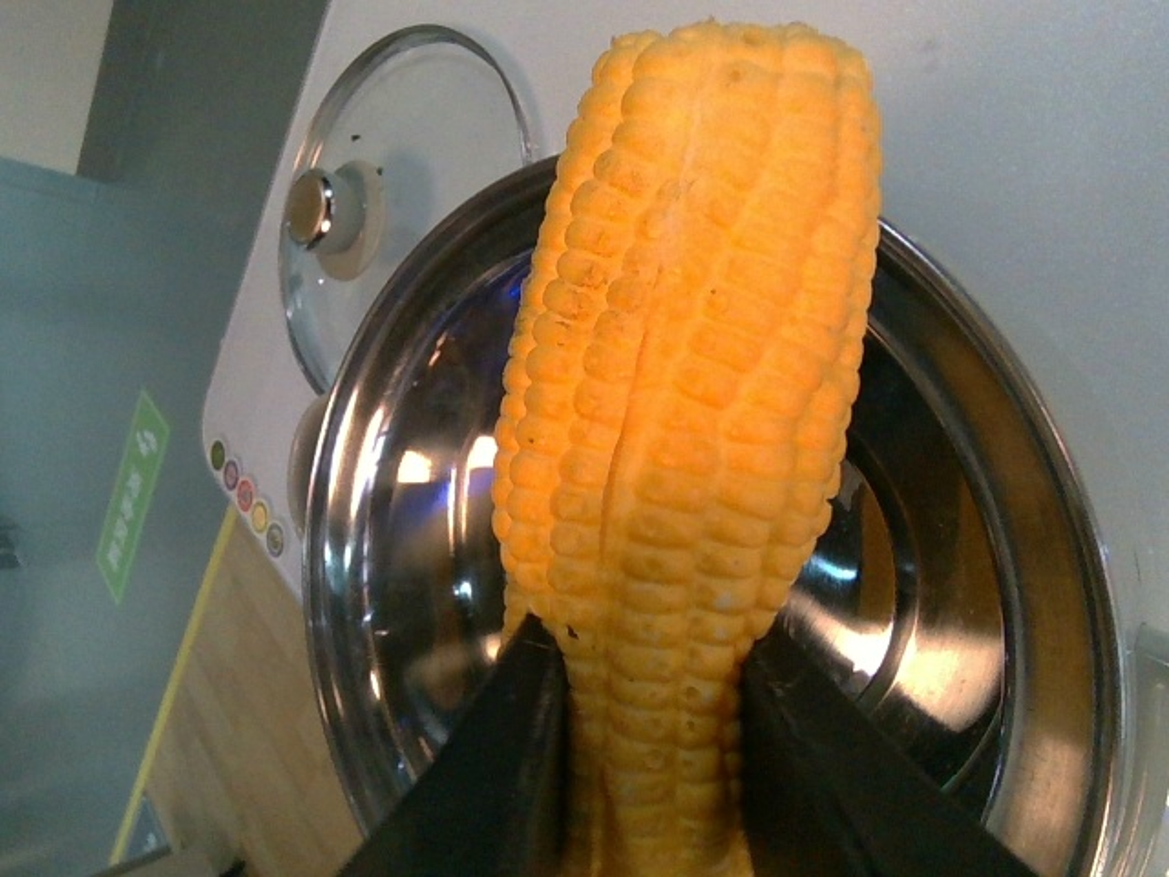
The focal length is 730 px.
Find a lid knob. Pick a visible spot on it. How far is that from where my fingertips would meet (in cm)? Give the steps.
Where the fingertips would meet: pixel (642, 610), depth ≈ 10.0 cm
Lid knob: pixel (322, 209), depth ≈ 40.0 cm
Ahead = object depth - fingertip depth = 40.0 - 10.0 = 30.0 cm
Right of the fingertips ≈ -15.3 cm
Down from the fingertips ≈ -15.4 cm
Total distance = √(ahead² + right² + down²) = √(30.0² + (-15.3)² + (-15.4)²) = 37.0 cm
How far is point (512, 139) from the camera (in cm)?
38.8
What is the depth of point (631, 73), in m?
0.088
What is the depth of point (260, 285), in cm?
55.8
